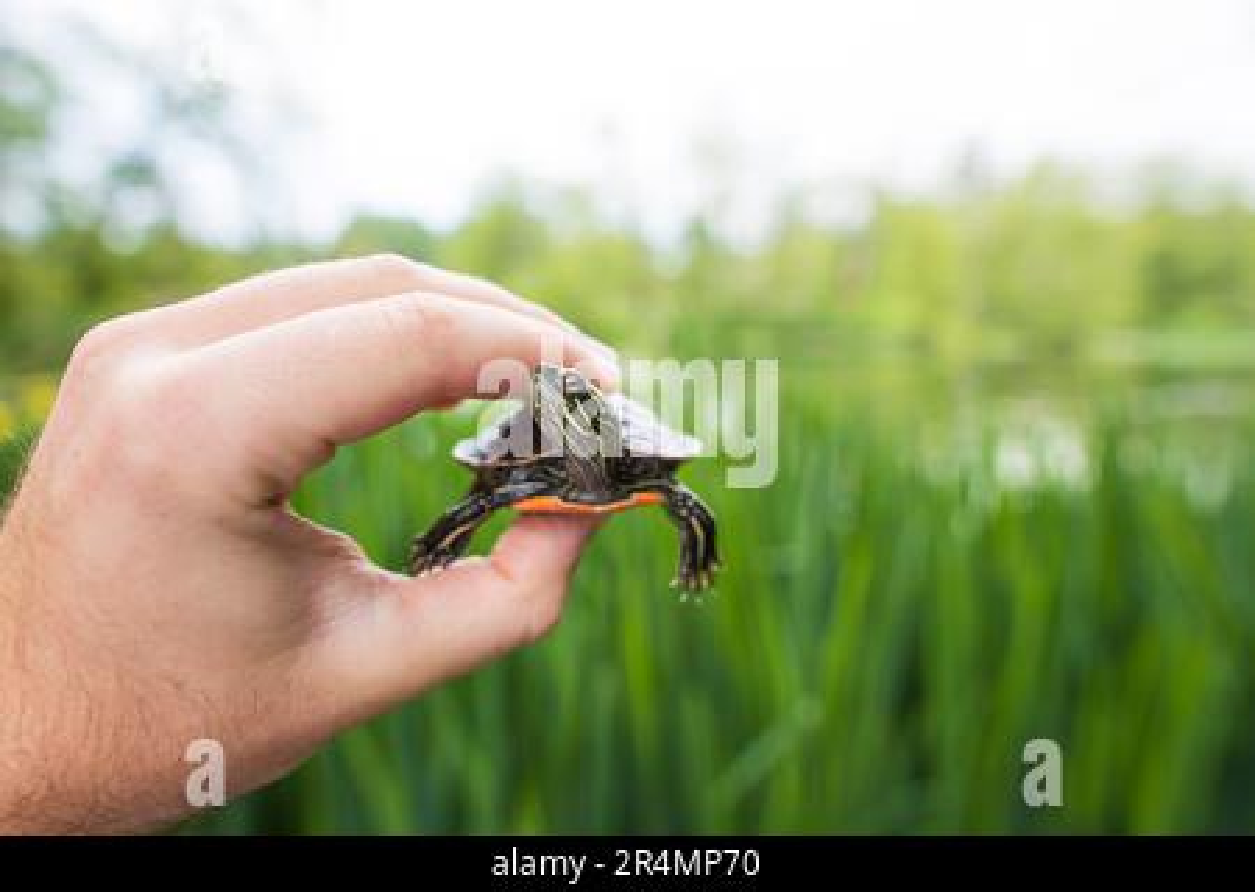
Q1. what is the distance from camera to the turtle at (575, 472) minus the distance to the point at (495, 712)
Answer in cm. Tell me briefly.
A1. Around -10.0cm, I think.

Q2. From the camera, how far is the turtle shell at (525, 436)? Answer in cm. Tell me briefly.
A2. About 32.4cm from the camera.

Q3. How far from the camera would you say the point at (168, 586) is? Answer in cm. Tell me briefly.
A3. Close to 28.2cm.

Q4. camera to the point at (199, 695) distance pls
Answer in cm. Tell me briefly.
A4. Depth: 29.7cm.

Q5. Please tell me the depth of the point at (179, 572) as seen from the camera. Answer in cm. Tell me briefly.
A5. Somewhere near 28.2cm.

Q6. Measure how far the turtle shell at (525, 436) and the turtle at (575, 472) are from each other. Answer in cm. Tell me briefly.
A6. The distance is about 1.5cm.

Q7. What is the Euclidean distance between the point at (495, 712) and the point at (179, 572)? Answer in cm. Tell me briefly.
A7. Estimated: 14.8cm.

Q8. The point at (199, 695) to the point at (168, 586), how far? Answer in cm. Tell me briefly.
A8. Around 2.5cm.

